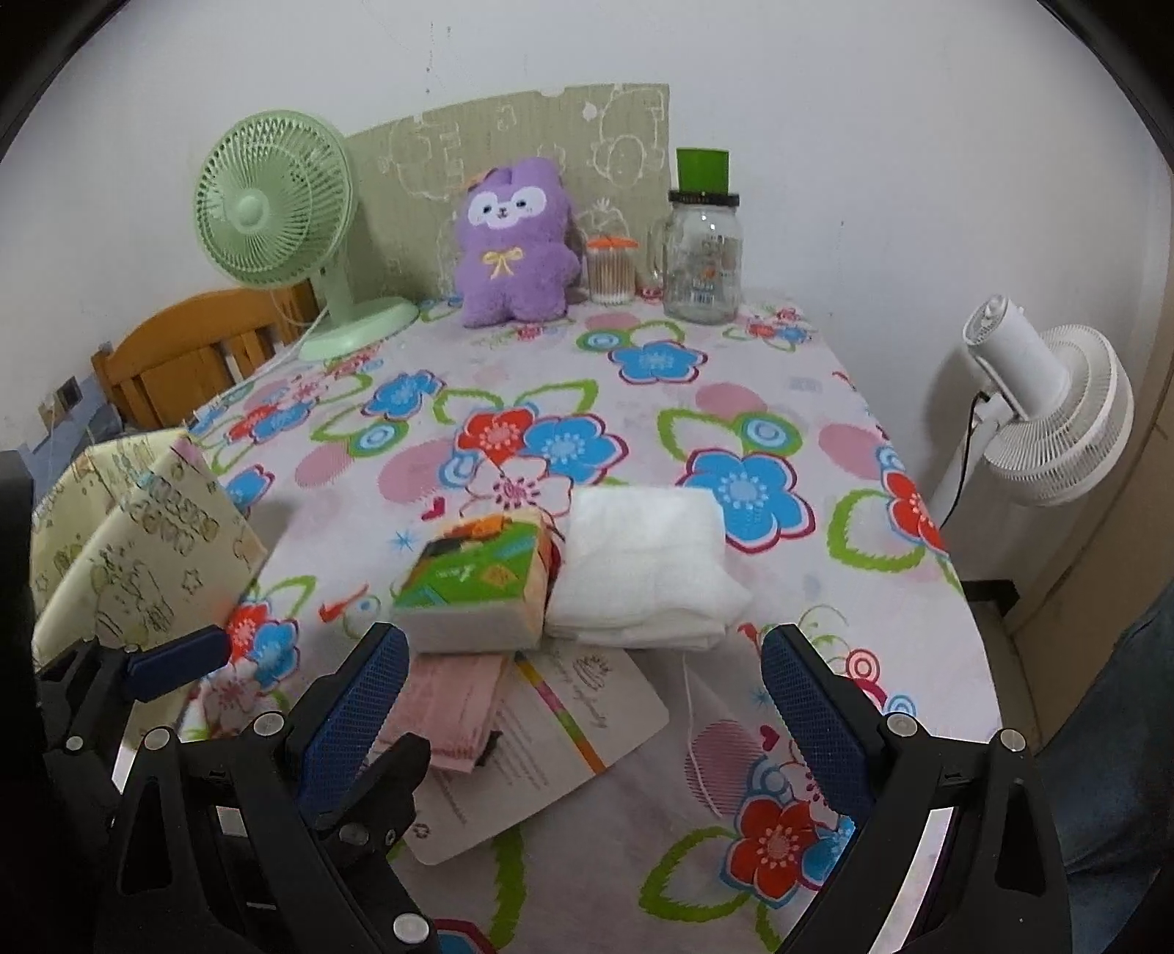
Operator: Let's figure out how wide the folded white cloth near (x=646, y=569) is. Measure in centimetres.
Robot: 6.8 centimetres.
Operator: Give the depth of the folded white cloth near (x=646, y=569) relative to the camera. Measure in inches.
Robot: 6.8 inches.
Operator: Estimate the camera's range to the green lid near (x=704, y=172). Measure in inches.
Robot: 13.0 inches.
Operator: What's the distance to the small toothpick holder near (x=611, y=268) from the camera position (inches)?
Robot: 18.1 inches.
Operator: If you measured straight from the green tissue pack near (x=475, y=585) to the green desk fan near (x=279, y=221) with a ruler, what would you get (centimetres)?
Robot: 44.2 centimetres.
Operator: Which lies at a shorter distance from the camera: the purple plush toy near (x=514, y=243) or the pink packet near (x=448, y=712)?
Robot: The pink packet.
